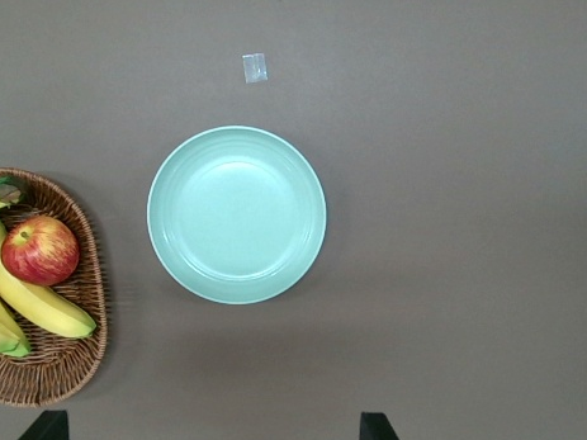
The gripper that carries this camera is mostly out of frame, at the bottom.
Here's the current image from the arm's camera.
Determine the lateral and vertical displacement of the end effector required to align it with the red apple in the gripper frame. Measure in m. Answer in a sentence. 0.212m to the left and 0.016m up should do it.
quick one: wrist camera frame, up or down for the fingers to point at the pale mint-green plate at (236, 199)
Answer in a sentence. Go up to aim at the pale mint-green plate.
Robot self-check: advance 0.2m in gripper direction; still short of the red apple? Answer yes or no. Yes
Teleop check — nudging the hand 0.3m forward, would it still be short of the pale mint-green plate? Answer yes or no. Yes
